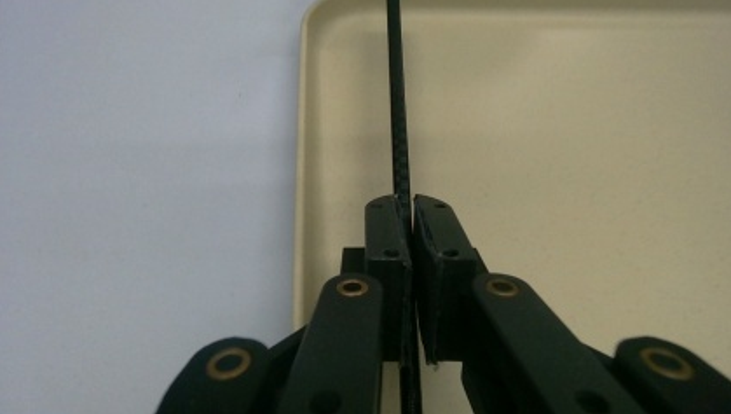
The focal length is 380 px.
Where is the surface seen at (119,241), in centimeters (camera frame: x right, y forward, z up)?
(-8.2, 12.5, -1.2)

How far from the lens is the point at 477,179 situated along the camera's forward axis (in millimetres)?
143

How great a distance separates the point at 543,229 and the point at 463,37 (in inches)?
4.38

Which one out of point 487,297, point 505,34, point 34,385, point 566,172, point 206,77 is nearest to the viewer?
point 487,297

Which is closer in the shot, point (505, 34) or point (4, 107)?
point (4, 107)

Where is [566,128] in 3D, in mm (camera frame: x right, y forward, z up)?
(85, 160, 33)

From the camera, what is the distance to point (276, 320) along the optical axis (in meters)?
0.114

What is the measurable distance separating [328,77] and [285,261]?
0.288 feet

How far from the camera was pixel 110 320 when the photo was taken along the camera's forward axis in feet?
0.367

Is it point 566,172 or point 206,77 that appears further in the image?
point 206,77

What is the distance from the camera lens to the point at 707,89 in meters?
0.179

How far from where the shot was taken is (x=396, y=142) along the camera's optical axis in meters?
0.118

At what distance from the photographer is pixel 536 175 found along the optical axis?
0.145m

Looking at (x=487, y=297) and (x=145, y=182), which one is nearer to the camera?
(x=487, y=297)

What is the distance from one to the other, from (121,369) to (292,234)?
0.061 meters

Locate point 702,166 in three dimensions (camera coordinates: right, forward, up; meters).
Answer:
(0.137, 0.152, 0.016)

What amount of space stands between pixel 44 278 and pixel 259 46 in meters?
0.130

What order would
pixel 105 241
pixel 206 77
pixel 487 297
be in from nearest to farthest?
pixel 487 297, pixel 105 241, pixel 206 77

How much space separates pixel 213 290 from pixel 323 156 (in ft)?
0.203

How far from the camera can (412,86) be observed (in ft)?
0.554

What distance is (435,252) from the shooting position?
7.8 centimetres

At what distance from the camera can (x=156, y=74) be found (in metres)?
0.170

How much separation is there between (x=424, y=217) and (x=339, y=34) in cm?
13.3
